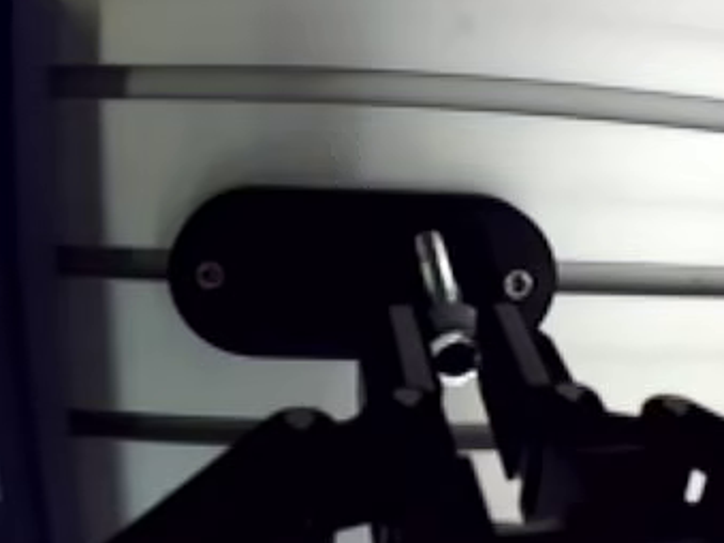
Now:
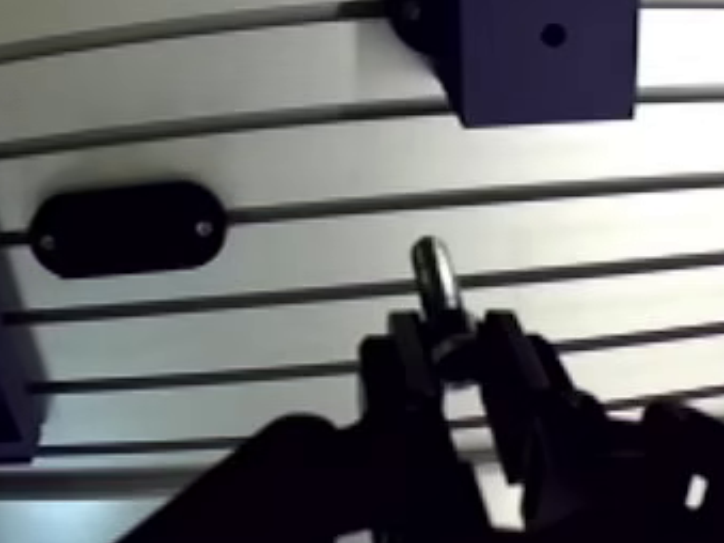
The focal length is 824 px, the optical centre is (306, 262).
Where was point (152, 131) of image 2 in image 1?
[437, 100]
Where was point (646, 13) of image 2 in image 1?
out of view
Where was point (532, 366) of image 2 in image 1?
on the gripper
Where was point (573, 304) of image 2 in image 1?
out of view
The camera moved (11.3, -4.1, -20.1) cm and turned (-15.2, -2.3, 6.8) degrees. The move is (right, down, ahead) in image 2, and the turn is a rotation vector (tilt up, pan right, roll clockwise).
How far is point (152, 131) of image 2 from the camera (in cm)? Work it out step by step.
Same point in image 1: (437, 100)
Lens distortion: small
Corrected for the turn = (437, 100) rotated by (15.2, 2.3, -6.8) degrees = (450, -166)
Shift in x = 450 - 152 = 298 px
Pixels from centre = 450 - 306 = 144 px
Depth = (focal length * move right - pixels from centre * move ahead) / shift = (824 * 11.3 - 144 * (-20.1)) / 298 = (9311.2 - (-2894.4)) / 298 = 12205.6 / 298 = 41.0 cm
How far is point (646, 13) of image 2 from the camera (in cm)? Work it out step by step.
Same point in image 1: out of view, so can't triangulate
Depth: about 36.4 cm
